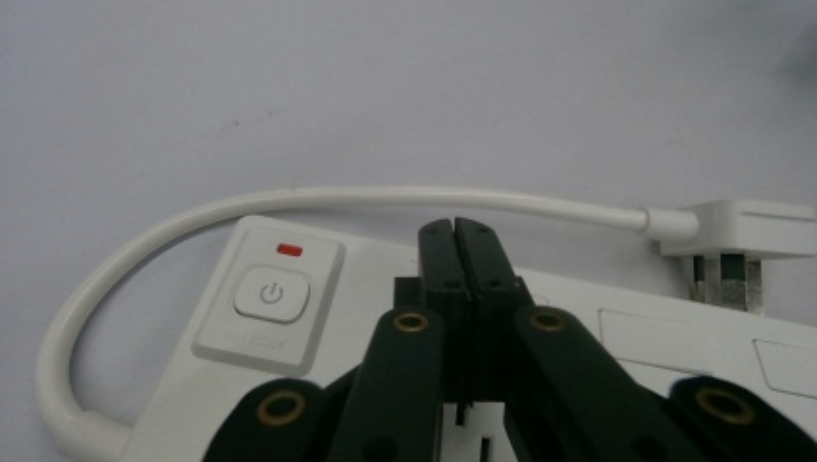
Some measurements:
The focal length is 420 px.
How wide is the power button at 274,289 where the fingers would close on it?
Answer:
My estimate is 1.8cm.
